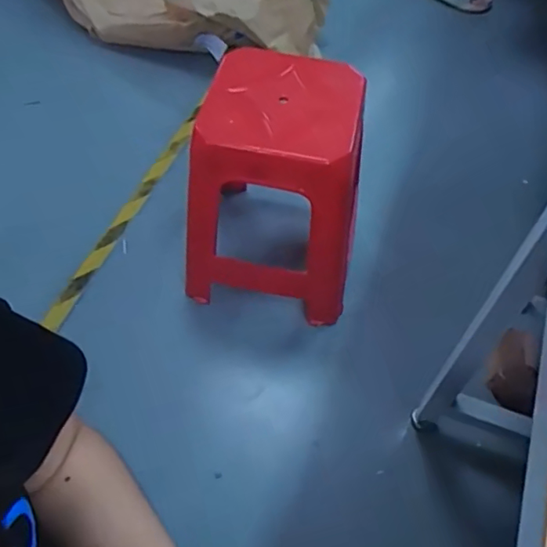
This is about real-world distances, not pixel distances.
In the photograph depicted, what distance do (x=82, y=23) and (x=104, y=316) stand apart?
3.843 feet

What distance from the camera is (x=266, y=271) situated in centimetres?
125.7

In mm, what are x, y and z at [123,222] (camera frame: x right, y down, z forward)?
(-405, -139, 1534)

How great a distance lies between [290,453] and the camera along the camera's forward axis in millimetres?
1183

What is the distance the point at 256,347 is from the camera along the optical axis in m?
1.296

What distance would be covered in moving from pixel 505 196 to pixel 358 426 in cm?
87.0

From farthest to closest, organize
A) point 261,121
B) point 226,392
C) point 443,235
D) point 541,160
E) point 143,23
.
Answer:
point 143,23
point 443,235
point 541,160
point 226,392
point 261,121

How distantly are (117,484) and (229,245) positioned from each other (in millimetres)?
1098

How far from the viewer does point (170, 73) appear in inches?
79.81

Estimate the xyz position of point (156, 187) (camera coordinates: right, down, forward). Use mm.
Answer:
(-329, -241, 1592)

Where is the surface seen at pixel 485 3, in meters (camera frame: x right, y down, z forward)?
(0.871, -1.109, 2.331)

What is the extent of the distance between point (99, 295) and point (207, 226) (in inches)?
14.62

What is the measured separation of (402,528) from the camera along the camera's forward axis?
107.2cm

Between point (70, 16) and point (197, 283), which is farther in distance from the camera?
point (70, 16)

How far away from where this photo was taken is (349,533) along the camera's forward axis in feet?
3.566

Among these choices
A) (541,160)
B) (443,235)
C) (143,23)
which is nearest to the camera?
(541,160)

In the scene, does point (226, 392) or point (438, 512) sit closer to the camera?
point (438, 512)

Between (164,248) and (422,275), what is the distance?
0.846 m

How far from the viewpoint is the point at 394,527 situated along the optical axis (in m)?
1.078

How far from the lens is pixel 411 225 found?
72.40 inches

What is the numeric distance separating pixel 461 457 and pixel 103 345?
82.2 cm

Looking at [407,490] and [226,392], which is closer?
[407,490]

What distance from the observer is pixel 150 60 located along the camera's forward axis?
6.587ft
